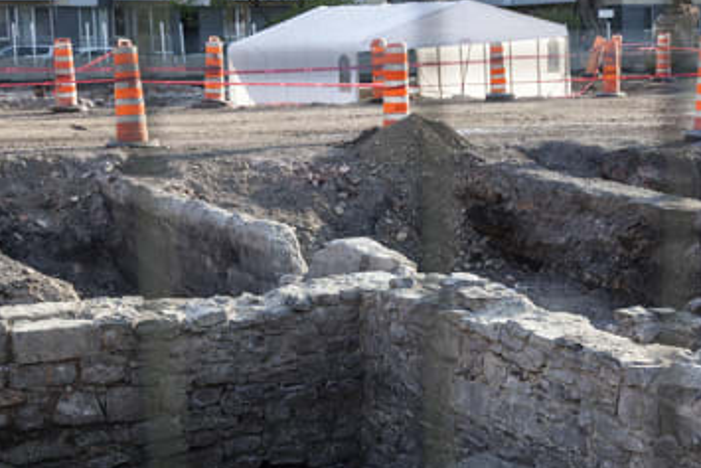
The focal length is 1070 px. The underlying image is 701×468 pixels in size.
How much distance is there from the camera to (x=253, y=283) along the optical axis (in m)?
7.16

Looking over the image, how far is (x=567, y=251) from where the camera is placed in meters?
8.53

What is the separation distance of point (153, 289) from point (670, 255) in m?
4.08

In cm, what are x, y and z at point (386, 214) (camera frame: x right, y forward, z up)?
(30, 913, 17)

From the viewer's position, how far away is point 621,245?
26.2ft

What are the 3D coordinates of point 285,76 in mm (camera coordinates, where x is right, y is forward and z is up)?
(-1128, 18875, 2744)

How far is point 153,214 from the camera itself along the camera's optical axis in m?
8.39

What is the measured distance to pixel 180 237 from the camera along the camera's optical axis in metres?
8.09

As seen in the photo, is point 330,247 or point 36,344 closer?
point 36,344

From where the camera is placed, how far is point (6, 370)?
16.6ft

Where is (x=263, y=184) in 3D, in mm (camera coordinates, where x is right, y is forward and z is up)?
(-733, 9138, 415)

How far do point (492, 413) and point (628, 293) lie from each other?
145 inches

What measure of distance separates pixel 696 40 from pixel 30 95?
13905mm

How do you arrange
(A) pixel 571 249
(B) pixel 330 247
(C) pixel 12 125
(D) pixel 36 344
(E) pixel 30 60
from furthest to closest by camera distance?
(E) pixel 30 60 → (C) pixel 12 125 → (A) pixel 571 249 → (B) pixel 330 247 → (D) pixel 36 344

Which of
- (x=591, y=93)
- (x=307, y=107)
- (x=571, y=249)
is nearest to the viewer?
(x=571, y=249)

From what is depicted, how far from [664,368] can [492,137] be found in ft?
24.1

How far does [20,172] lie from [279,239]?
3326 mm

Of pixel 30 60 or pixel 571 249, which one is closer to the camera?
pixel 571 249

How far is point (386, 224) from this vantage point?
356 inches

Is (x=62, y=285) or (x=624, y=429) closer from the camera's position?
(x=624, y=429)

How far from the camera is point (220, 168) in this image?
30.6 ft

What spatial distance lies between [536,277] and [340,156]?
2197 millimetres

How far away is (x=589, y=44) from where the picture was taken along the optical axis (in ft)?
92.3
